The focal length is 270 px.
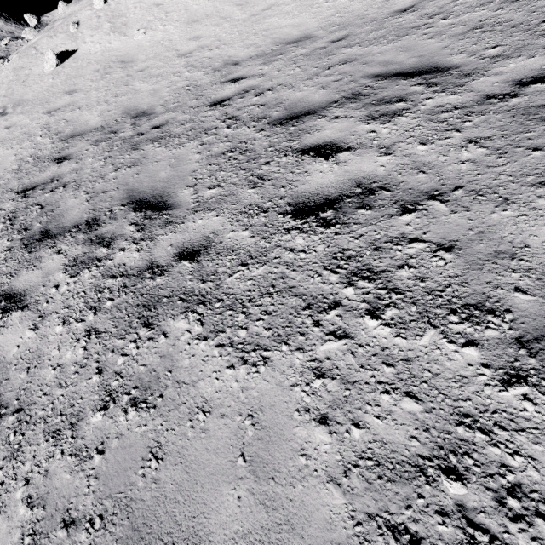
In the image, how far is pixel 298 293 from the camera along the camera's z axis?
7.14 feet

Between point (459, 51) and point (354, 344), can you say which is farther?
point (459, 51)

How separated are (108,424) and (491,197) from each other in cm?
335

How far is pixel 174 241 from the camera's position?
3.06 metres

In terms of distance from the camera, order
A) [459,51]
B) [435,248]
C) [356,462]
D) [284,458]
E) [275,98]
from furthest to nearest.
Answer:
[275,98], [459,51], [435,248], [284,458], [356,462]

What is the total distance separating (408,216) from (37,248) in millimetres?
4697

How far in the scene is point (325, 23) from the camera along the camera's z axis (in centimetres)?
668

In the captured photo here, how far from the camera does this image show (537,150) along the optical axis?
2326 mm

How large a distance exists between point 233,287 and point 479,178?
7.61ft

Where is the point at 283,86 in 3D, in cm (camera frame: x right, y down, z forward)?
(19, -339, 496)

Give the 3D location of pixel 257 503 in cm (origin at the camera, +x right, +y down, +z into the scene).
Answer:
(-8, 120, 141)

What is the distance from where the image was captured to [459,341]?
1609 mm

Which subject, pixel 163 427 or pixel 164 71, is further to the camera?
pixel 164 71

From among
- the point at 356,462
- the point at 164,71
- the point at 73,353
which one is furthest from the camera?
the point at 164,71

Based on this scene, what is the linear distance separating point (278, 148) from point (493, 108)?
7.86 feet

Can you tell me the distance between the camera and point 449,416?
1.41m

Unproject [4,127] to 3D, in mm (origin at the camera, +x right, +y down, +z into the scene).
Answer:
(-7747, -4200, 7883)

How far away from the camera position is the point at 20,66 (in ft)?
35.4

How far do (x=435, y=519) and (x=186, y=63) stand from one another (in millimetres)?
9866

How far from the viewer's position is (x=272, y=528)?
52.6 inches

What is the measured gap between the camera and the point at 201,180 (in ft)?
12.3

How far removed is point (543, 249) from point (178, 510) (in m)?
2.71

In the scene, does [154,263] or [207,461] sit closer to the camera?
[207,461]
